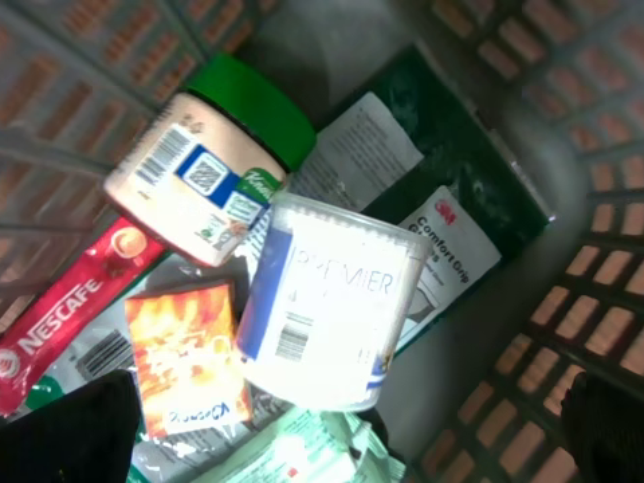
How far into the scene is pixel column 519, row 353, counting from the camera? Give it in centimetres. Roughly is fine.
Around 24 centimetres
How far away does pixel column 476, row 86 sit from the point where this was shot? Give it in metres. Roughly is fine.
Around 0.25 metres
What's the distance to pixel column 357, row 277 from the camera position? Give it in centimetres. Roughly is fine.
Around 18 centimetres
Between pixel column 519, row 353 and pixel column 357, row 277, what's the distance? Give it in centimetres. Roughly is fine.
Around 13 centimetres
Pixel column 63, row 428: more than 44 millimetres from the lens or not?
Yep
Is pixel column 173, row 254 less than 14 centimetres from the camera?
Nope
